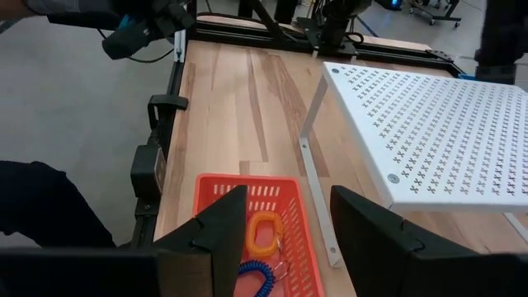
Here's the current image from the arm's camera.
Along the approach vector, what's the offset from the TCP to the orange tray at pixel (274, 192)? 6.9 inches.
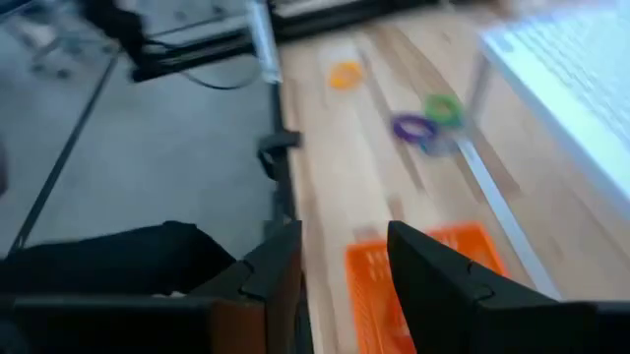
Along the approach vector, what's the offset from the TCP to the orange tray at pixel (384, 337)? 4.2 inches.
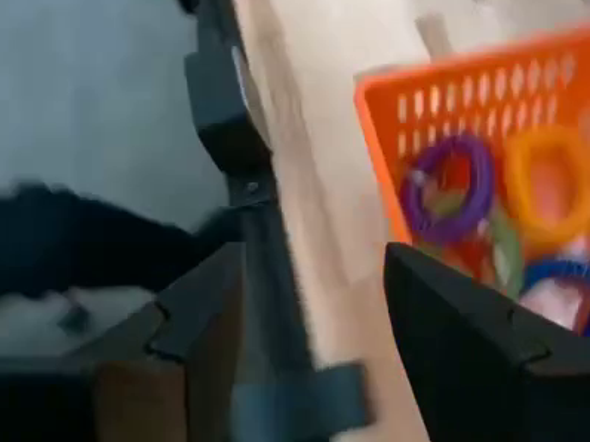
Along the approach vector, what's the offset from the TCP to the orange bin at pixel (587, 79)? 4.3 inches.
